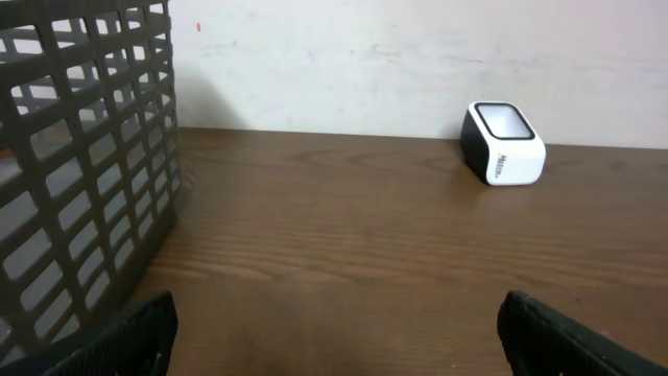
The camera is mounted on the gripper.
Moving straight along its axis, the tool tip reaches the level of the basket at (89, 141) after 121 mm.
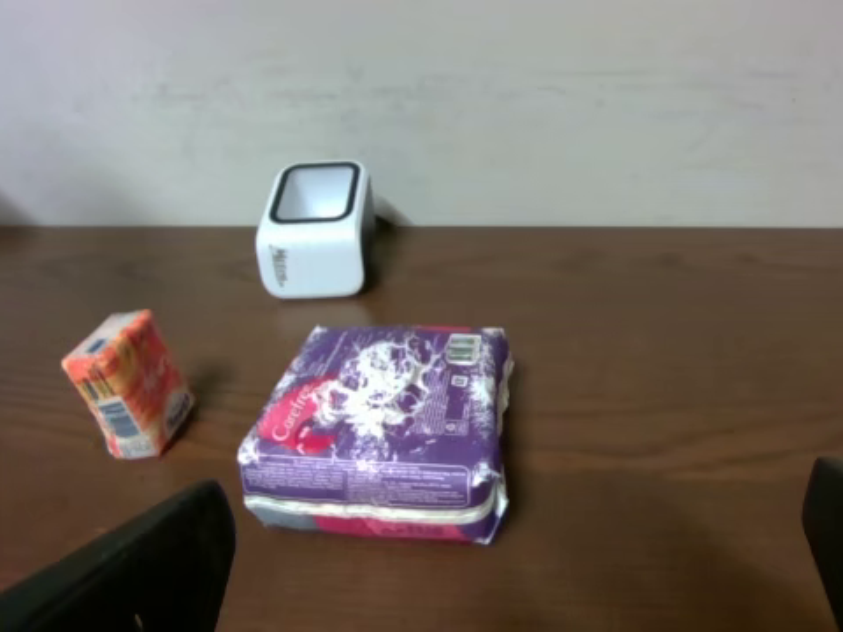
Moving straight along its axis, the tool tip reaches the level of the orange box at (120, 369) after 192 mm.
